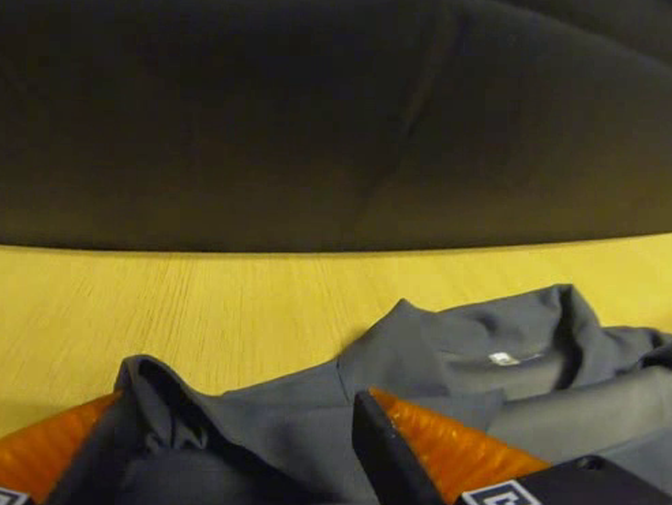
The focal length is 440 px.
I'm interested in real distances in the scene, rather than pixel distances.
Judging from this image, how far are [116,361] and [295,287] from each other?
15.4cm

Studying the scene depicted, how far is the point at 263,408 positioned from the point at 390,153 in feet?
0.700

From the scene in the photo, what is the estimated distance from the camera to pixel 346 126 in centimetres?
28.6

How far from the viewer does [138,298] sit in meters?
0.312

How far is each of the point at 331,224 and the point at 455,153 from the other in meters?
0.122

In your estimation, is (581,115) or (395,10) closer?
(395,10)

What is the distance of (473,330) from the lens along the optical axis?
311 mm

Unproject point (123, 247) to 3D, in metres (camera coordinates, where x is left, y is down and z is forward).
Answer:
(0.182, -0.002, 0.343)

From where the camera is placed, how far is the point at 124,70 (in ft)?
0.721

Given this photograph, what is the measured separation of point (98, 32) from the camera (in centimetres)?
19.4

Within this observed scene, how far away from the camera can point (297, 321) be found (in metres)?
0.319

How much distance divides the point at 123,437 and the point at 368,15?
267mm

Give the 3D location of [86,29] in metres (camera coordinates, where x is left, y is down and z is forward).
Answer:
(0.140, -0.147, 0.191)

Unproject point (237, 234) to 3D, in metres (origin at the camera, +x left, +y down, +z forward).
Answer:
(0.081, -0.017, 0.356)

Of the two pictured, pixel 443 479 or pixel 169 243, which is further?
pixel 169 243

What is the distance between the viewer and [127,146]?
0.268 metres

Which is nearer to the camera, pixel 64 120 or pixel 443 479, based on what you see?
pixel 443 479

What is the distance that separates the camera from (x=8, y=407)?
19.9 cm

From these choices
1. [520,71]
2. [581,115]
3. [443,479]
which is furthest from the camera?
[581,115]

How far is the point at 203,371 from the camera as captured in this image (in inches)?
10.38

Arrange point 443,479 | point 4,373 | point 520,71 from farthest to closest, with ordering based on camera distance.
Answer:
1. point 520,71
2. point 4,373
3. point 443,479

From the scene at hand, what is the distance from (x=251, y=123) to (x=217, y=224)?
109 millimetres

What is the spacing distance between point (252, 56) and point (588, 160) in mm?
316
